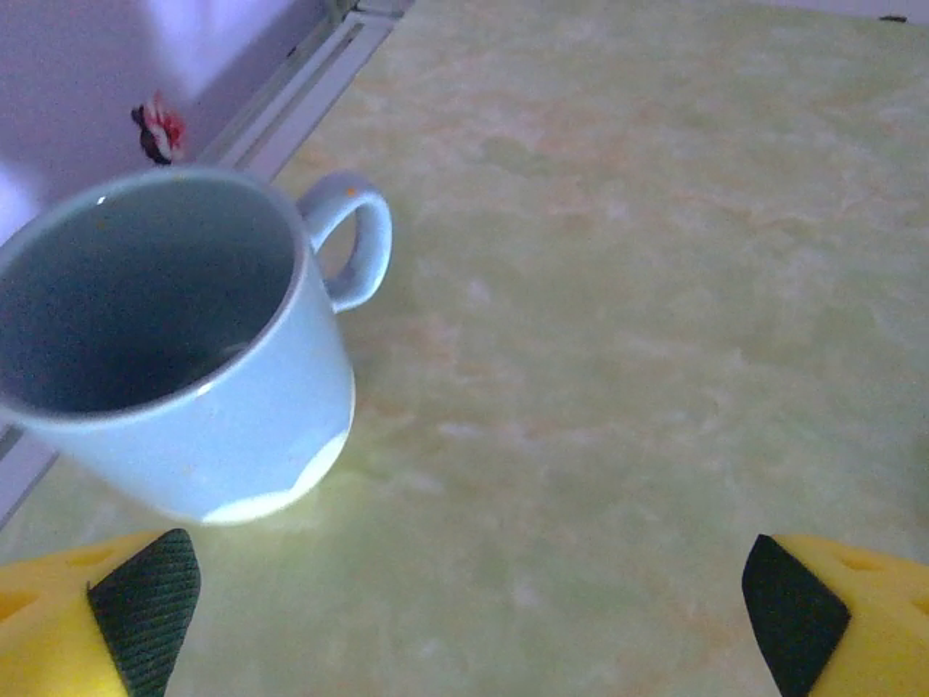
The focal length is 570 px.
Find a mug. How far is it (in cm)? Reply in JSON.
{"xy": [172, 352], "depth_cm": 20.8}
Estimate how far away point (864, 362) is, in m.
0.238
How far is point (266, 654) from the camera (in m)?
0.184
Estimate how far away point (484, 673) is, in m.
0.179
